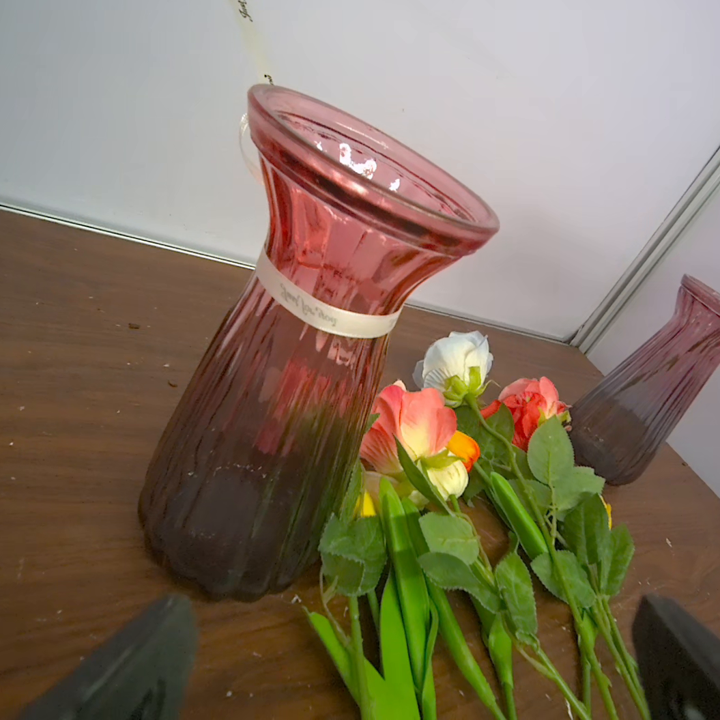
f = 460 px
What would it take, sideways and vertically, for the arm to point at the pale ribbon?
3.0 cm to the left, 2.0 cm up
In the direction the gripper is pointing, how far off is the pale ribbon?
~9.3 cm
